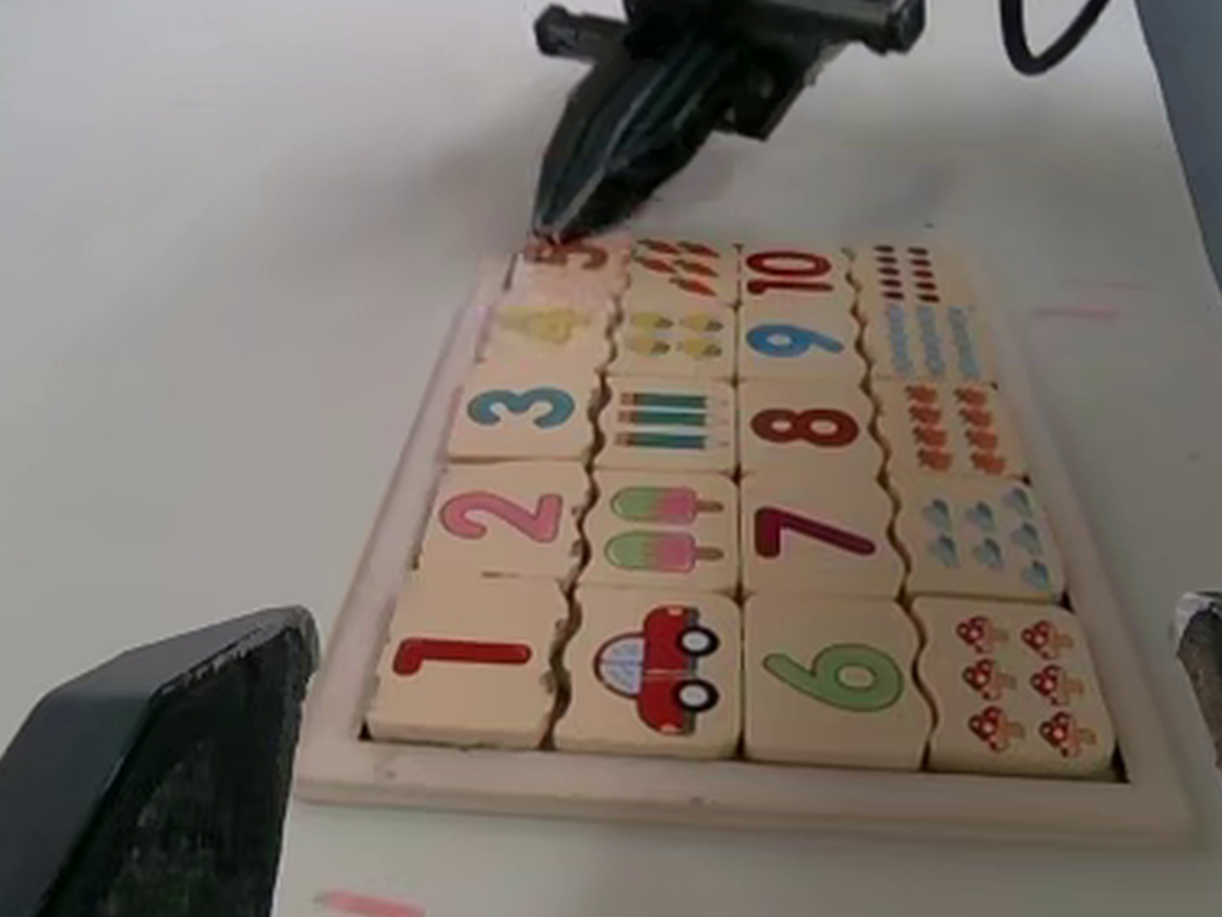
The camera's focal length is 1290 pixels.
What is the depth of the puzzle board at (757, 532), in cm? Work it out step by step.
Actual size ≈ 13.1 cm
Opposite edges: (381, 514), (1095, 549)
Size in the image = √((1095 - 381)² + (549 - 514)²) = 715 px
Depth = focal length × actual size / size in the image = 1290 × 13.1 / 715 = 23.6 cm
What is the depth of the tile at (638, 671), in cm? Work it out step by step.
Actual size ≈ 2.7 cm
Opposite edges: (566, 668), (738, 677)
Size in the image = √((738 - 566)² + (677 - 668)²) = 172 px
Depth = focal length × actual size / size in the image = 1290 × 2.7 / 172 = 20.3 cm
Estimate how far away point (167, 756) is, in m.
0.072
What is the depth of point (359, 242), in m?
0.336
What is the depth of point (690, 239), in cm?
34.6
